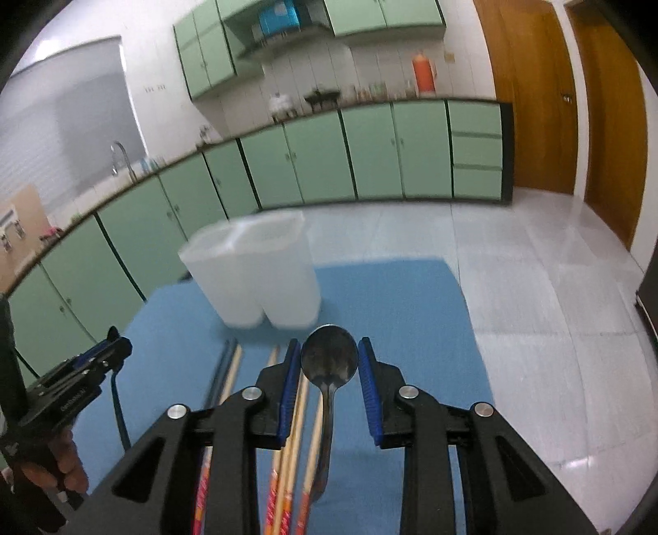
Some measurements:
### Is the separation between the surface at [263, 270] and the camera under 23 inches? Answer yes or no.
Yes.

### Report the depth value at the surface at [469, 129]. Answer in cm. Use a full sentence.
The surface at [469, 129] is at a depth of 121.5 centimeters.

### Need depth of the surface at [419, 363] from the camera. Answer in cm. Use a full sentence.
The surface at [419, 363] sits 23.0 centimeters from the camera.

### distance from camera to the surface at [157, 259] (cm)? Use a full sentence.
The camera is separated from the surface at [157, 259] by 129.2 centimeters.

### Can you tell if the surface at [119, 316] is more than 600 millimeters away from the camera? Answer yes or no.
Yes.

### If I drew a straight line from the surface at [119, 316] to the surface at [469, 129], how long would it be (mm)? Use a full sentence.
From the surface at [119, 316] to the surface at [469, 129] it is 2392 millimeters.

